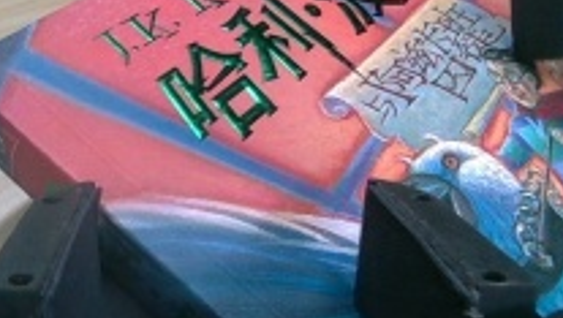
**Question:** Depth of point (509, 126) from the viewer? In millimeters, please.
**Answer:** Estimated at 161 millimeters.

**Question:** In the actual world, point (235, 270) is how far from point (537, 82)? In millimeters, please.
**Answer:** They're about 118 millimeters apart.

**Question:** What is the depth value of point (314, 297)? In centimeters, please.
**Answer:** Looks like 9.6 centimeters.

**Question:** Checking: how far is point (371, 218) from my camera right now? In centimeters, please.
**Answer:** Approximately 9.4 centimeters.

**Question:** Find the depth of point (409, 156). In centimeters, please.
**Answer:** About 13.0 centimeters.

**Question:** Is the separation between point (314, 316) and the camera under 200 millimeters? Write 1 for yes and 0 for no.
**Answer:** 1

